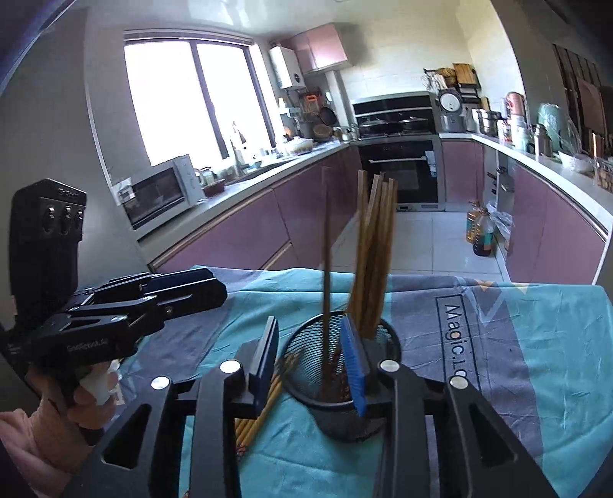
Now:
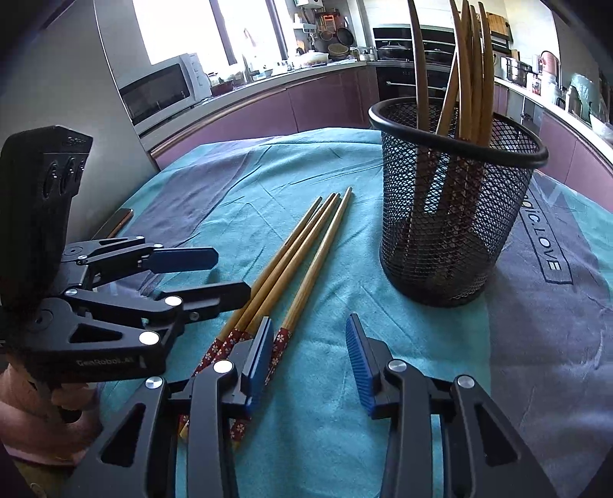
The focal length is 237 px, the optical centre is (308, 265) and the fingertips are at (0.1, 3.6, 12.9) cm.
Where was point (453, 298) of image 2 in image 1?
[357, 437]
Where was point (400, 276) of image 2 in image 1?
[319, 423]
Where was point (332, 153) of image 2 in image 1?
[294, 306]
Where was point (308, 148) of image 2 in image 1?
[276, 299]
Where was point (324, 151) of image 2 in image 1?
[288, 303]
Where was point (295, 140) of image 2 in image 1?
[268, 287]
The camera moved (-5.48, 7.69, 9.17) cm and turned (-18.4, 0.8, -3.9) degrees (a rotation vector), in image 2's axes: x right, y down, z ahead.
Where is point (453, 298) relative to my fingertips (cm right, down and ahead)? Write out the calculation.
In image 1: (357, 437)
Lens distortion: too large to triangulate
Depth by eye ≈ 11.7 cm
Right of the camera ≈ 8.3 cm
Down from the camera ≈ 1.9 cm
Offset = (right, down, depth) - fingertips = (8.3, 1.9, 11.7) - (0.1, 3.6, 12.9) = (8.2, -1.7, -1.2) cm
Would the fingertips close on that exact spot? no
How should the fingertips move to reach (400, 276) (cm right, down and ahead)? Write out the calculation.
In image 1: (319, 423)
Lens distortion: large, but it has little effect on this depth
With the camera's turn undone = (319, 423) rotated by (18.4, -0.8, 3.9) degrees = (307, 330)
Disparity in x = 307 - 400 = -93 px
Pixels from centre = 307 - 308 = -1 px
Depth = (focal length × move right - pixels from centre × move ahead) / disparity = (237 × (-5.48) - (-1) × 9.17) / (-93) = (-1298.76 - (-9.17)) / (-93) = -1289.59 / (-93) = 13.9 cm
Right of the camera ≈ 5.7 cm
Down from the camera ≈ 0.7 cm
Offset = (right, down, depth) - fingertips = (5.7, 0.7, 13.9) - (0.1, 3.6, 12.9) = (5.6, -2.9, 1.0) cm
Would the fingertips close on that exact spot? no
